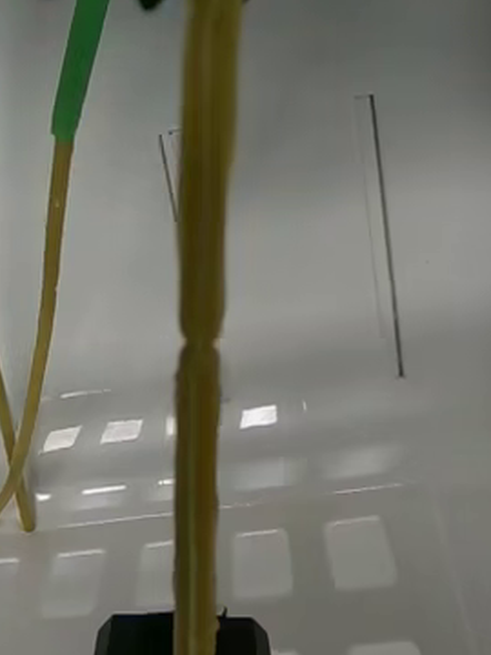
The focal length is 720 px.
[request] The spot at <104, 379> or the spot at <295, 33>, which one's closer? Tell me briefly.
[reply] The spot at <295, 33> sits closer.
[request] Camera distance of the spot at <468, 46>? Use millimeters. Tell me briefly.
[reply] Around 162 millimeters.
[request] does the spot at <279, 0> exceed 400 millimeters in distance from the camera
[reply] no
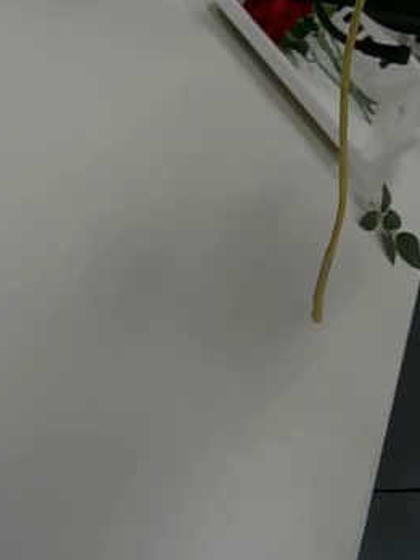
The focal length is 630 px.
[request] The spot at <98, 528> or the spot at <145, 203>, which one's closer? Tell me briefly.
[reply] The spot at <98, 528> sits closer.
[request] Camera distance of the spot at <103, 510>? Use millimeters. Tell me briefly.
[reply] Around 444 millimeters.
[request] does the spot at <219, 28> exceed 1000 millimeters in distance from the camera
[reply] no
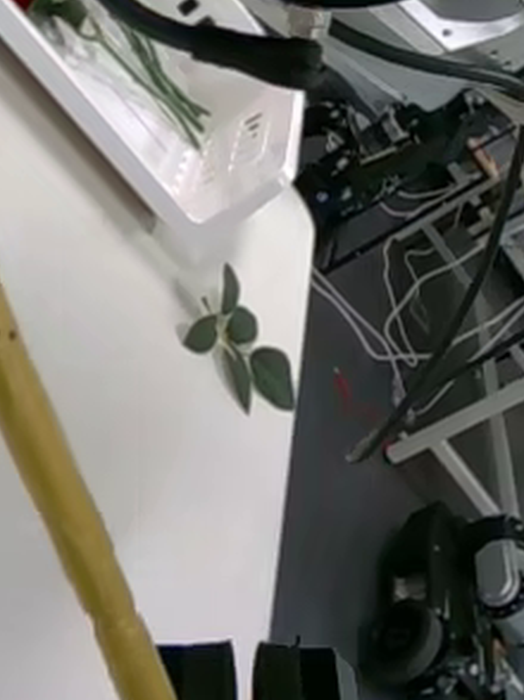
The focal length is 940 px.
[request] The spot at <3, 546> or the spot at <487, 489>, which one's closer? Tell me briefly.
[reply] The spot at <3, 546> sits closer.
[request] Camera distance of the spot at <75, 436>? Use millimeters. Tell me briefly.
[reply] Around 558 millimeters.
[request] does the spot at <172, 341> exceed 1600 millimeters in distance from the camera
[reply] no
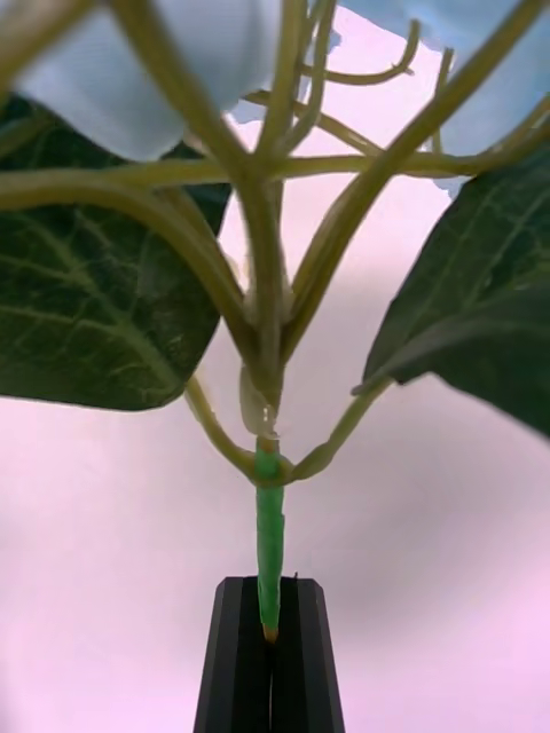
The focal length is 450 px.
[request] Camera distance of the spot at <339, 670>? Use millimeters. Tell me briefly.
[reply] Around 299 millimeters.
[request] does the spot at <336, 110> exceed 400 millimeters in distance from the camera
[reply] no
